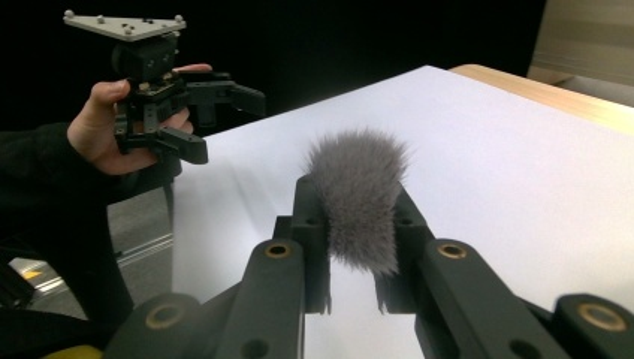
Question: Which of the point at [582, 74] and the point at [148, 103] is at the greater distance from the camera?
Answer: point at [582, 74]

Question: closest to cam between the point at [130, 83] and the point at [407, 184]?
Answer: point at [130, 83]

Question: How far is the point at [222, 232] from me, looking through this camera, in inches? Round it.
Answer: 14

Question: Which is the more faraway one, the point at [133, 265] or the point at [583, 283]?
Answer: point at [133, 265]

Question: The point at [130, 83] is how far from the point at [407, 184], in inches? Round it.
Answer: 11

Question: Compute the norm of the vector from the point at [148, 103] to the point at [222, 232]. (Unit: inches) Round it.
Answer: 6

